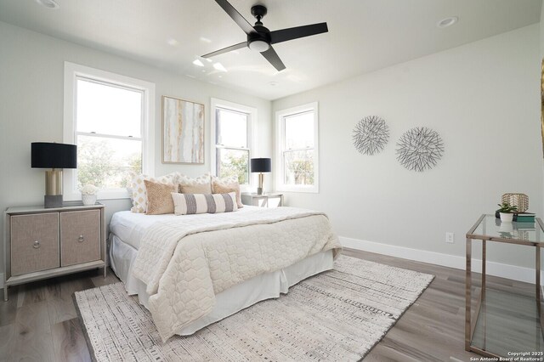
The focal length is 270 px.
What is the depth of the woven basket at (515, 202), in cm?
229.3
